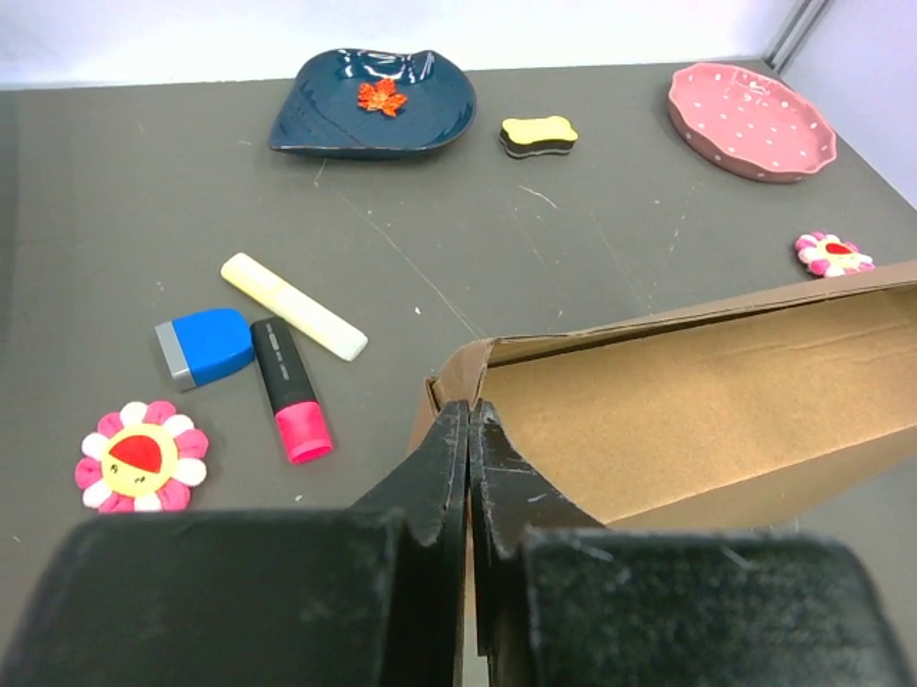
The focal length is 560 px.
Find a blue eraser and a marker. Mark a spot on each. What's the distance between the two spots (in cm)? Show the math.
Blue eraser: at (205, 344), depth ≈ 35.2 cm
Marker: at (291, 394), depth ≈ 34.8 cm
Offset in the image plane ≈ 6.4 cm
Depth offset = 35.2 − 34.8 = 0.4 cm
Total distance = √(offset in the image plane² + depth offset²) = √(6.4² + 0.4²) = 6.4 cm
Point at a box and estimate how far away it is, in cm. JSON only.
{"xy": [727, 414], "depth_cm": 19.5}
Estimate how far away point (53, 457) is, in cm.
31.9
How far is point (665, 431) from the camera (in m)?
0.19
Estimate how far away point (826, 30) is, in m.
0.73
